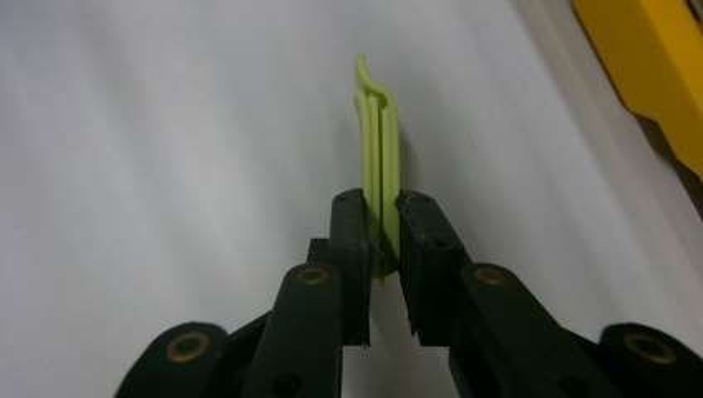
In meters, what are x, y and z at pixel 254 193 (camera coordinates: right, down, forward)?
(-0.033, -0.002, 0.124)

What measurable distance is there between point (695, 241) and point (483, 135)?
93 millimetres

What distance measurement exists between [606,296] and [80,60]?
0.676 feet

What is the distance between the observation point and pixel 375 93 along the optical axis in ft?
0.28

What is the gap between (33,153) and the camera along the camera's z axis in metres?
0.12

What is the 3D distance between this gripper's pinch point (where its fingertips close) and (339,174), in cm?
2.5

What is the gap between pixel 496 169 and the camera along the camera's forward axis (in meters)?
0.14

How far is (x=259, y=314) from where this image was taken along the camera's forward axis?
119 mm

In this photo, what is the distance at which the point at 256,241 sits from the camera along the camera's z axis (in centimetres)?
12.2

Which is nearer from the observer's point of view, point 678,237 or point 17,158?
point 17,158

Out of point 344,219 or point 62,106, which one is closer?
point 344,219

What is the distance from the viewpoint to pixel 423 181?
131 mm

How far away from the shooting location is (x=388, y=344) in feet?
0.40

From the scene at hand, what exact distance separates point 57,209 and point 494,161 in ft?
0.50

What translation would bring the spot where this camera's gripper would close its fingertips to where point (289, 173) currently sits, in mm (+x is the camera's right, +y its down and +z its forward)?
(-30, -15, 14)

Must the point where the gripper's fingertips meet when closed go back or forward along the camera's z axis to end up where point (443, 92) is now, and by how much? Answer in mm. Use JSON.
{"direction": "forward", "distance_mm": 24}

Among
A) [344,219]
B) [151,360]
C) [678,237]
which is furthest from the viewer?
[678,237]

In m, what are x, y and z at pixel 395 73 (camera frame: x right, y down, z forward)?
(0.017, -0.047, 0.136)

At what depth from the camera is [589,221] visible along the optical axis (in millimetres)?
136

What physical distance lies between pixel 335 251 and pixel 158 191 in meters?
0.08

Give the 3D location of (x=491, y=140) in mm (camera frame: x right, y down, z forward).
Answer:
(53, -22, 136)

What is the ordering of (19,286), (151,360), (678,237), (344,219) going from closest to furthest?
(151,360), (344,219), (19,286), (678,237)

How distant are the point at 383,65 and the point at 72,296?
0.13 meters

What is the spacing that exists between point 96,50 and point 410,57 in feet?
0.37

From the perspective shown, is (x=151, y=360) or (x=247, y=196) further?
(x=247, y=196)

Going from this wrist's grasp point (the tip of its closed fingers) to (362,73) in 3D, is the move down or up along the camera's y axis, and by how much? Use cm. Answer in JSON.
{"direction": "up", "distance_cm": 3.7}

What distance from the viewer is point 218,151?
0.12 meters
